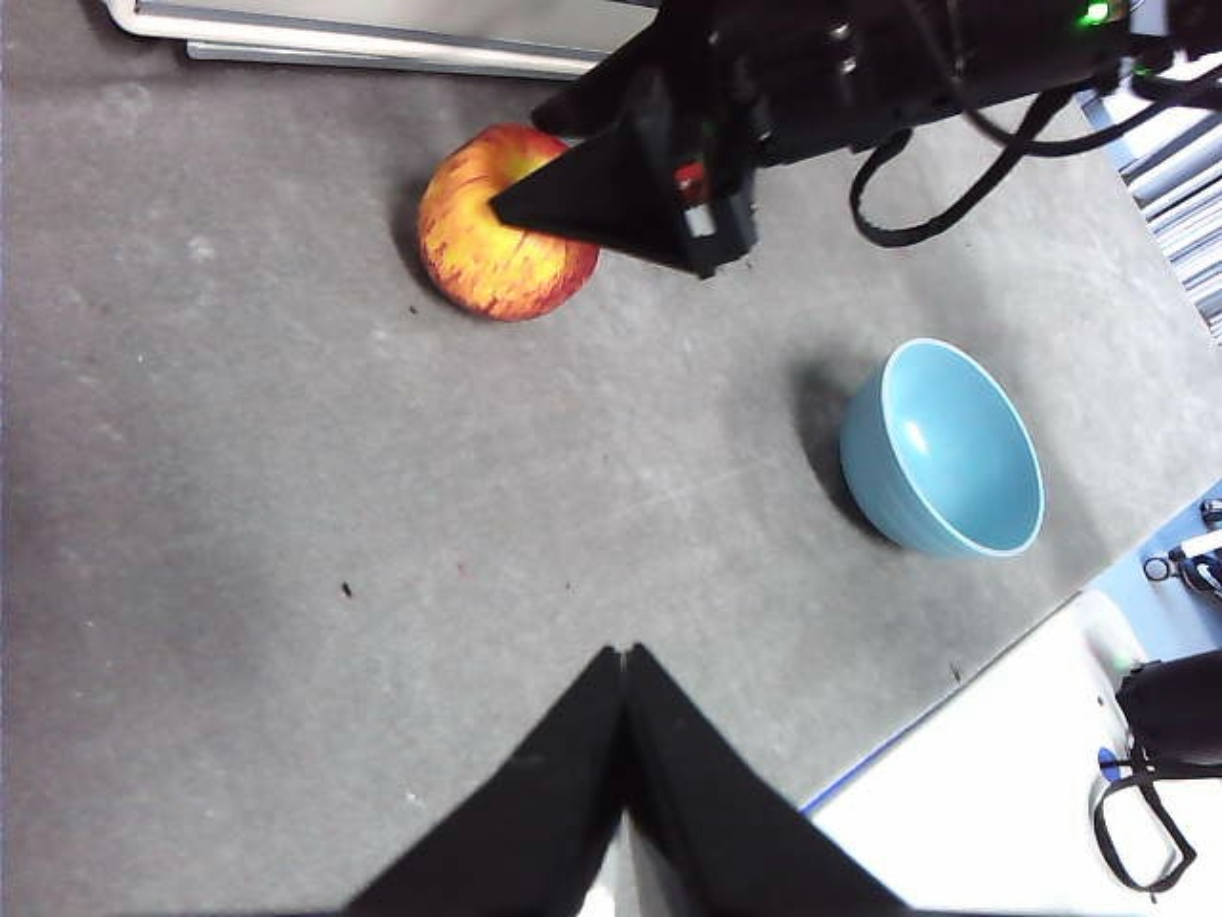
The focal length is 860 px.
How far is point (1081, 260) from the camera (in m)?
0.771
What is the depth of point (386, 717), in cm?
29.4
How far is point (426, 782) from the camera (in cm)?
29.4
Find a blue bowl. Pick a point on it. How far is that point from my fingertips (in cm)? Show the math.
Where the fingertips would meet: at (632, 668), depth ≈ 12.3 cm
Blue bowl: at (944, 449), depth ≈ 50.8 cm
Forward = object depth - fingertip depth = 50.8 - 12.3 = 38.5 cm
Right of the fingertips ≈ 18.5 cm
Down from the fingertips ≈ -3.5 cm
Total distance = √(forward² + right² + down²) = √(38.5² + 18.5² + (-3.5)²) = 42.9 cm
